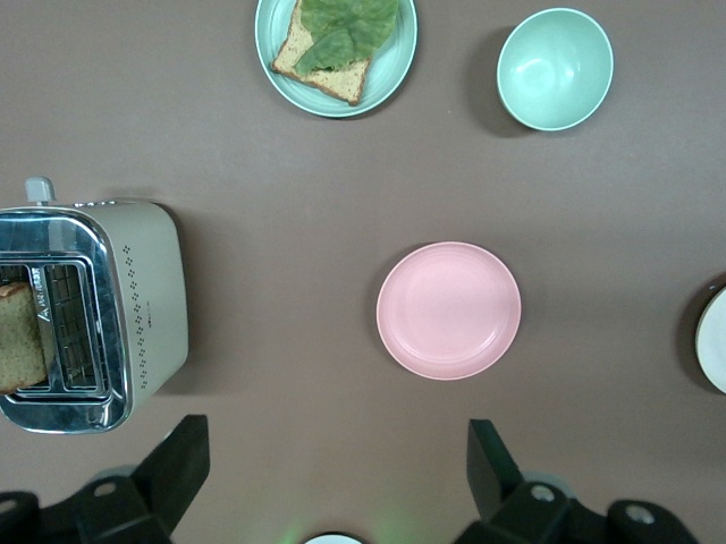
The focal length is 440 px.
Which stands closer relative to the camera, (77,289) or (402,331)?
(77,289)

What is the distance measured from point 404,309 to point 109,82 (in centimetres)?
49.9

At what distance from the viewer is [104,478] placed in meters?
0.11

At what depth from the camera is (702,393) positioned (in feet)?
2.11

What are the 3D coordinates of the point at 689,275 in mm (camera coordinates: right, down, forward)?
(453, -1, 611)

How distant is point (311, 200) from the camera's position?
0.60m

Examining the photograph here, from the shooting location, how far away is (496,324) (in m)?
0.63

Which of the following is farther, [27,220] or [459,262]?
[459,262]

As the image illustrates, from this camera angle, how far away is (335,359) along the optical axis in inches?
25.46

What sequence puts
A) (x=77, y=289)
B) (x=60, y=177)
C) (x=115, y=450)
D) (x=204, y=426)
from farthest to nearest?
(x=115, y=450) → (x=60, y=177) → (x=77, y=289) → (x=204, y=426)

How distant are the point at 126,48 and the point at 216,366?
0.45 meters

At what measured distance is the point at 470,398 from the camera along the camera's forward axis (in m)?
0.66

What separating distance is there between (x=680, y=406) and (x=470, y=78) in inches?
22.27

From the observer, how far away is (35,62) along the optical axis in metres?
0.57

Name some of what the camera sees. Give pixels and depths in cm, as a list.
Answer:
- pink plate (449, 308): 62.6 cm

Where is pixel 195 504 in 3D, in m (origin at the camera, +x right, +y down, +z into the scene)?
(-0.275, 0.367, 0.701)

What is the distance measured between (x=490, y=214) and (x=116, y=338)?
48.0 cm

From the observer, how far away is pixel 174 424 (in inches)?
26.48
